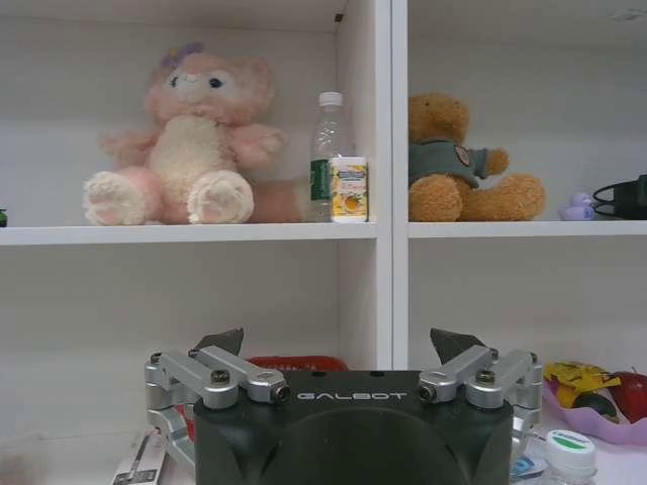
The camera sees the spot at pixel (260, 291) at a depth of 67.8 cm.
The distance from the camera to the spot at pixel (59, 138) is 61.9 cm.
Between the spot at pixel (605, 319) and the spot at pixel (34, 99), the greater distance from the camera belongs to the spot at pixel (605, 319).
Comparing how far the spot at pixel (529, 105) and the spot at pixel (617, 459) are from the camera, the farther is the spot at pixel (529, 105).
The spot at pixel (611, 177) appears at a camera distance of 76.5 cm.
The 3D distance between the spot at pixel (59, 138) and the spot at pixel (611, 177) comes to 99.1 cm.
